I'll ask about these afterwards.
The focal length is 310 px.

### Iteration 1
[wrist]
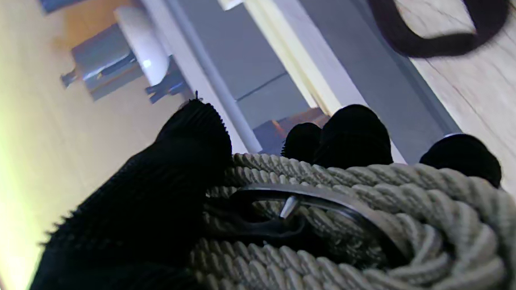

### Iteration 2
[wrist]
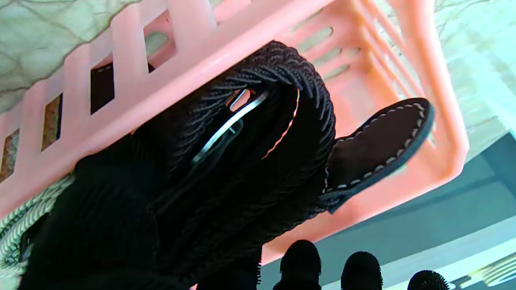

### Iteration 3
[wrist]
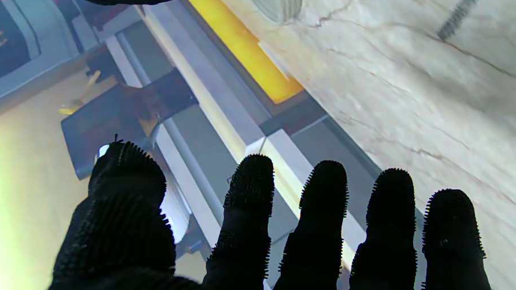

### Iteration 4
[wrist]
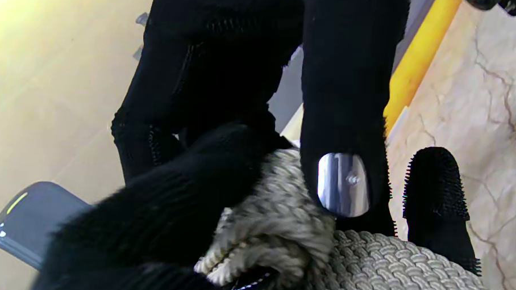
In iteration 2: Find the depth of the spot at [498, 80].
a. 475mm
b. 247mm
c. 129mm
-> b.
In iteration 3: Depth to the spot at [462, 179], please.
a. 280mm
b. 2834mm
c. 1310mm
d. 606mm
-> a.
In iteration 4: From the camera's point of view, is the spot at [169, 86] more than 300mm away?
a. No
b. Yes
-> a.
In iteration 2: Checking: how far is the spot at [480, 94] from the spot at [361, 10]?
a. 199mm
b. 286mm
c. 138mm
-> a.
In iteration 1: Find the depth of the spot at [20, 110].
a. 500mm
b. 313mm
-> a.
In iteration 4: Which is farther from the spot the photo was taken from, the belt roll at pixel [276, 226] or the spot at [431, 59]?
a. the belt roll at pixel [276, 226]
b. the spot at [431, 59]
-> b.
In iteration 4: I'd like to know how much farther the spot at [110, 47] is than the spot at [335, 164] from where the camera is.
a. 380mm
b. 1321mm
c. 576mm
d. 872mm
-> a.
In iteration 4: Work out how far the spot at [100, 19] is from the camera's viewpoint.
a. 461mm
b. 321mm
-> a.
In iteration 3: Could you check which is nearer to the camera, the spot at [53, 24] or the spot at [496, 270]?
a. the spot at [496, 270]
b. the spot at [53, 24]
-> a.
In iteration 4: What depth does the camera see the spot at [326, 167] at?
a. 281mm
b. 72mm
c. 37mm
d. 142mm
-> b.
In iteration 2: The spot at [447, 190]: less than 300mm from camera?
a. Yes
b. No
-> b.
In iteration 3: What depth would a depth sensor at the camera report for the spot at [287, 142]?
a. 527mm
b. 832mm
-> a.
